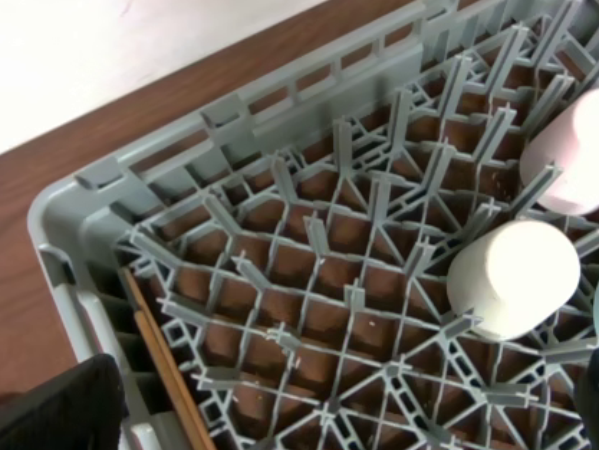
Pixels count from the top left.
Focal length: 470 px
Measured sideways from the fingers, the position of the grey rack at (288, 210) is five centimetres left.
